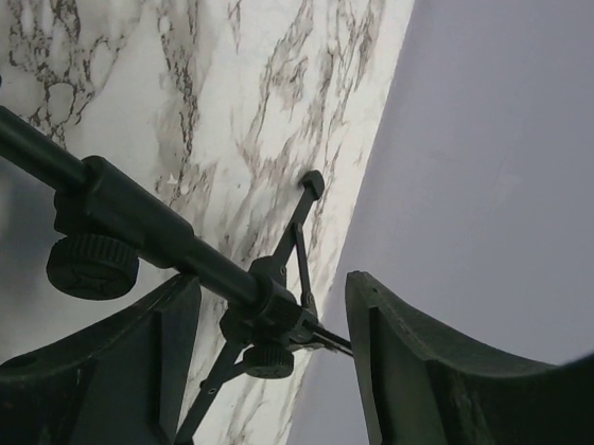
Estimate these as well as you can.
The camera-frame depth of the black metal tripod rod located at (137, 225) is 11.7 cm.
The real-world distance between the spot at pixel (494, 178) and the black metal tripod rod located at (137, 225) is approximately 31.5 cm.
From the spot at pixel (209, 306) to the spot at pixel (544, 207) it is 27.4 cm.
